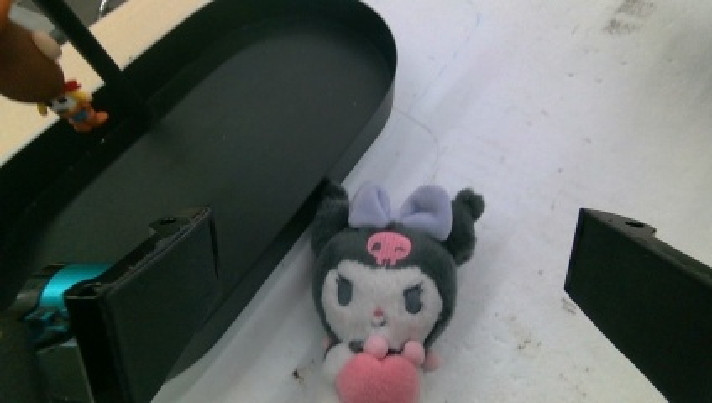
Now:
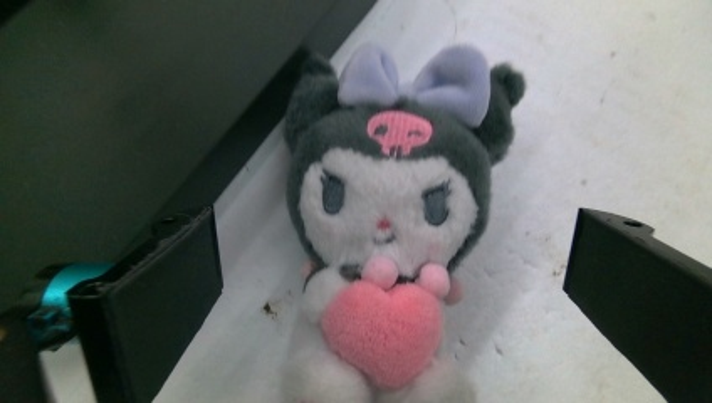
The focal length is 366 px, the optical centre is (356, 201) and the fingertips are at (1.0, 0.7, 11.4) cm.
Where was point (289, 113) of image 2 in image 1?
[314, 227]
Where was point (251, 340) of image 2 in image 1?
[284, 399]
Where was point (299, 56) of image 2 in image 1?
[322, 184]
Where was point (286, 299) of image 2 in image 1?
[310, 367]
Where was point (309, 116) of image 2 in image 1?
[328, 230]
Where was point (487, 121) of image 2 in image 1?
[454, 234]
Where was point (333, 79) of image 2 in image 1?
[345, 203]
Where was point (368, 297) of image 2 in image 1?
[367, 364]
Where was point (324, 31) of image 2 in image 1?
[340, 165]
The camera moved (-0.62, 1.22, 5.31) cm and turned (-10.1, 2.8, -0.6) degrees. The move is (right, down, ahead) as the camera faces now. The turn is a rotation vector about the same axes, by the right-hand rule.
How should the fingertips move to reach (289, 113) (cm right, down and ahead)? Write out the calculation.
In image 1: (314, 227)
Lens distortion: small
Corrected for the turn = (314, 227) rotated by (10.1, -2.8, 0.6) degrees = (296, 162)
Disparity in y = 162 - 113 = 49 px
Pixels from centre = 162 - 201 = -39 px
Depth = (focal length × move down - pixels from centre × move ahead) / disparity = (366 × 1.22 - (-39) × 5.31) / 49 = (446.52 - (-207.09)) / 49 = 653.61 / 49 = 13.3 cm
Right of the camera = (x - centre x) × depth / focal length = (289 - 356) × 13.3 / 366 = -2.4 cm
Down from the camera = (y - centre y) × depth / focal length = (113 - 201) × 13.3 / 366 = -3.2 cm
From the fingertips = (right, down, depth) - fingertips = (-2.4, -3.2, 13.3) - (1.0, 0.7, 11.4) = (-3.4, -3.9, 1.9) cm
If I closed now, would that point be between the fingertips? no
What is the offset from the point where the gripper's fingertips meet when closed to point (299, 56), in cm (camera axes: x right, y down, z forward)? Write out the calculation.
In image 1: (322, 184)
Lens distortion: small
Corrected for the turn = (322, 184) rotated by (10.1, -2.8, 0.6) degrees = (303, 117)
Disparity in y = 117 - 56 = 61 px
Pixels from centre = 117 - 201 = -84 px
Depth = (focal length × move down - pixels from centre × move ahead) / disparity = (366 × 1.22 - (-84) × 5.31) / 61 = (446.52 - (-446.04)) / 61 = 892.56 / 61 = 14.6 cm
Right of the camera = (x - centre x) × depth / focal length = (299 - 356) × 14.6 / 366 = -2.3 cm
Down from the camera = (y - centre y) × depth / focal length = (56 - 201) × 14.6 / 366 = -5.8 cm
From the fingertips = (right, down, depth) - fingertips = (-2.3, -5.8, 14.6) - (1.0, 0.7, 11.4) = (-3.3, -6.5, 3.2) cm
If I closed now, would that point be between the fingertips? no
